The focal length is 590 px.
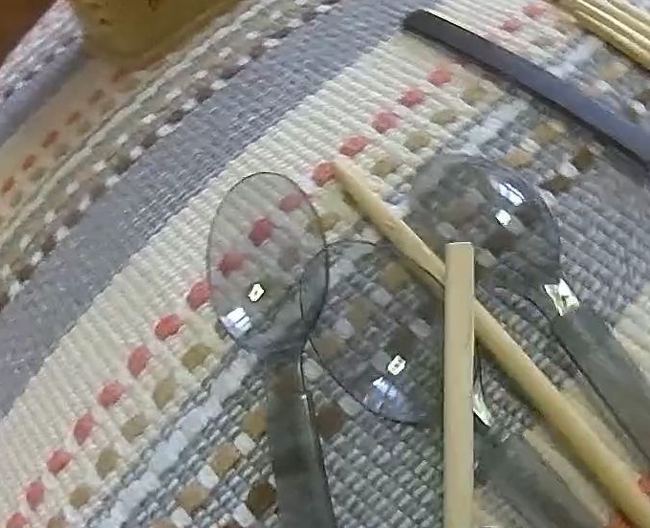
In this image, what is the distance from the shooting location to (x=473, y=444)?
0.119 metres

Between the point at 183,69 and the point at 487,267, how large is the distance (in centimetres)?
15.3

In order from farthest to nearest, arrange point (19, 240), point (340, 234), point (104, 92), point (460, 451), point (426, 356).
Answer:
point (104, 92)
point (19, 240)
point (340, 234)
point (426, 356)
point (460, 451)

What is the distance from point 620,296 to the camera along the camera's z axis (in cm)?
13.7

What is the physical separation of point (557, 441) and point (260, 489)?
0.239ft

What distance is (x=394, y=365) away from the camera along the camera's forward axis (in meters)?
0.142

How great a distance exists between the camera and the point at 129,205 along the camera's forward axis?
0.645 ft

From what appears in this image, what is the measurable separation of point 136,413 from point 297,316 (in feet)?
0.174

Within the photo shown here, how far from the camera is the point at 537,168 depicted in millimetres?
162

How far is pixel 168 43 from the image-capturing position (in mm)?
237

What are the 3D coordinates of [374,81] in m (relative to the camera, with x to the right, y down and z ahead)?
(0.014, -0.063, 0.196)

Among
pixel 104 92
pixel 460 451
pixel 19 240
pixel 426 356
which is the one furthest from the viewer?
pixel 104 92

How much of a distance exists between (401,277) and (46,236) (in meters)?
0.135

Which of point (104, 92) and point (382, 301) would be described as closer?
point (382, 301)

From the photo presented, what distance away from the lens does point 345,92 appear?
19.7cm

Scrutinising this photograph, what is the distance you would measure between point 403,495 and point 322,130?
0.117 meters

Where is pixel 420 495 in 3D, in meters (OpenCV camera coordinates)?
(0.021, 0.052, 0.125)

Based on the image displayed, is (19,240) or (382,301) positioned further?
(19,240)

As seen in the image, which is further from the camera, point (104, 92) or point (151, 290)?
point (104, 92)

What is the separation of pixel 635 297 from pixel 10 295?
203 millimetres

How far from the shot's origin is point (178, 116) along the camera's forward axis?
21.2cm

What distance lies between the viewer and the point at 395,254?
0.158m

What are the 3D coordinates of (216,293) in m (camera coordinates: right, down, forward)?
(-0.031, 0.007, 0.167)
